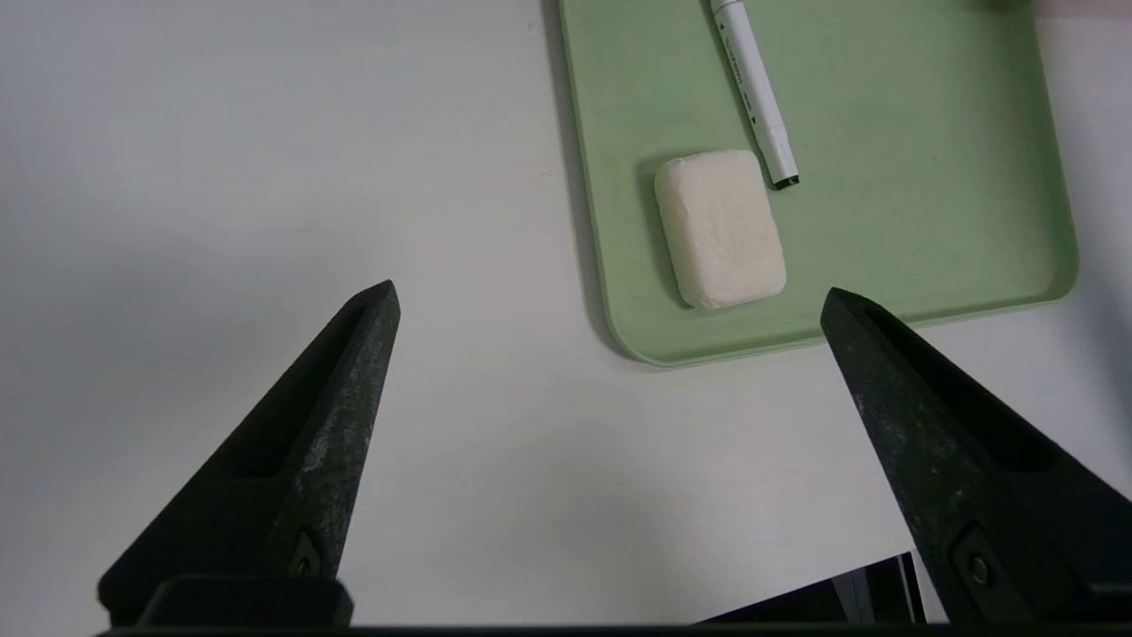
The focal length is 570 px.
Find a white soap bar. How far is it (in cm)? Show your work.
Position in the image: (721, 231)
Endpoints: (702, 153), (738, 302)
Size in the image = √((738 − 702)² + (302 − 153)²) = 153 px
Real size ≈ 8.4 cm
Depth = focal length × real size ÷ size in the image = 570 × 8.4 ÷ 153 = 31.3 cm
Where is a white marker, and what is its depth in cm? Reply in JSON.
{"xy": [776, 149], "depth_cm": 34.4}
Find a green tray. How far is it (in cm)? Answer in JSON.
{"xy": [925, 219], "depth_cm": 39.1}
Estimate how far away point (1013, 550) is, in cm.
7.1
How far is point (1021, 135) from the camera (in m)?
0.429
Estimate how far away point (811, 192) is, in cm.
36.4
